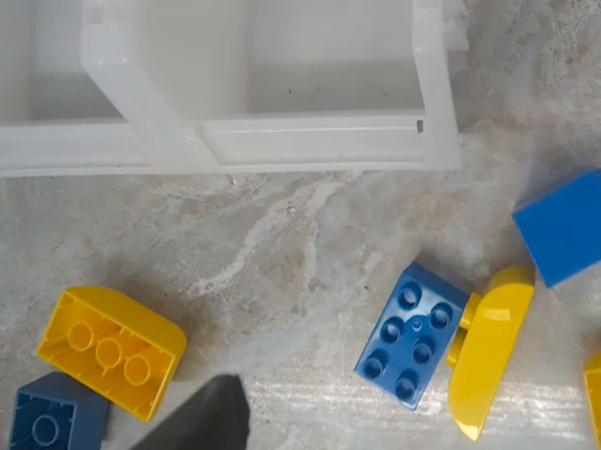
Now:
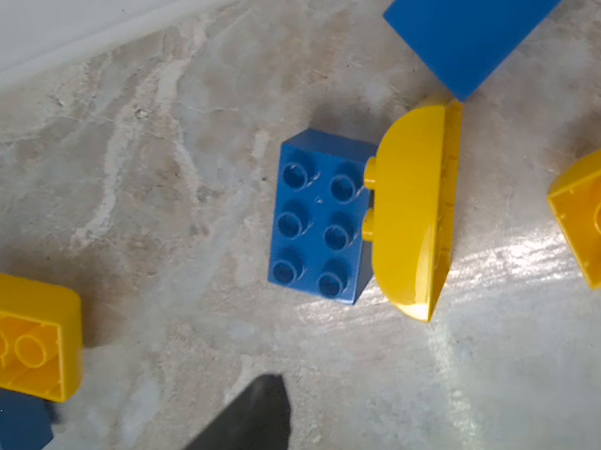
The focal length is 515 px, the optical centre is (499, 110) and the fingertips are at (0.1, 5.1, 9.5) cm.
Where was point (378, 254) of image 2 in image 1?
[455, 379]
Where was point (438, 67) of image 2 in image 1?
[540, 262]
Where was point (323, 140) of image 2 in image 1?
[424, 275]
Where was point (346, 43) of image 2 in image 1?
[461, 211]
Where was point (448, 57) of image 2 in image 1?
[548, 258]
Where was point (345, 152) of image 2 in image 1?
[442, 291]
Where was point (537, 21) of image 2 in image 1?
out of view
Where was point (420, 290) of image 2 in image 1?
[480, 419]
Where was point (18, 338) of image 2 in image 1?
[131, 356]
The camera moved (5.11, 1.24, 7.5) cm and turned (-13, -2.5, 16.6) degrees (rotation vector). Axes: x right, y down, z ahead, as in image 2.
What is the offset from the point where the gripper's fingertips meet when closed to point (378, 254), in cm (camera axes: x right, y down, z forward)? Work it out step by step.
Match in image 1: (455, 379)
Lens distortion: small
Without the rotation = (455, 379) rotated by (13, 2.5, -16.6) degrees = (536, 243)
Shift in x = 536 - 378 = 158 px
Pixels from centre = 536 - 499 = 37 px
Depth = (focal length * move right - pixels from centre * move ahead) / shift = (515 * 5.11 - 37 * 7.5) / 158 = (2631.65 - 277.5) / 158 = 2354.15 / 158 = 14.9 cm
Right of the camera ~ -3.5 cm
Down from the camera ~ 3.9 cm
From the fingertips = (right, down, depth) - fingertips = (-3.5, 3.9, 14.9) - (0.1, 5.1, 9.5) = (-3.6, -1.2, 5.4) cm
Would the fingertips close on that exact spot? no
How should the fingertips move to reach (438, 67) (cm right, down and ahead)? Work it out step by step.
Match in image 1: (540, 262)
Lens distortion: small
Without the rotation = (540, 262) rotated by (13, 2.5, -16.6) degrees = (585, 123)
Shift in x = 585 - 438 = 147 px
Pixels from centre = 585 - 499 = 86 px
Depth = (focal length * move right - pixels from centre * move ahead) / shift = (515 * 5.11 - 86 * 7.5) / 147 = (2631.65 - 645) / 147 = 1986.65 / 147 = 13.5 cm
Right of the camera = (x - centre x) * depth / focal length = (438 - 499) * 13.5 / 515 = -1.6 cm
Down from the camera = (y - centre y) * depth / focal length = (67 - 110) * 13.5 / 515 = -1.1 cm
From the fingertips = (right, down, depth) - fingertips = (-1.6, -1.1, 13.5) - (0.1, 5.1, 9.5) = (-1.7, -6.2, 4.0) cm
Would the fingertips close on that exact spot? no
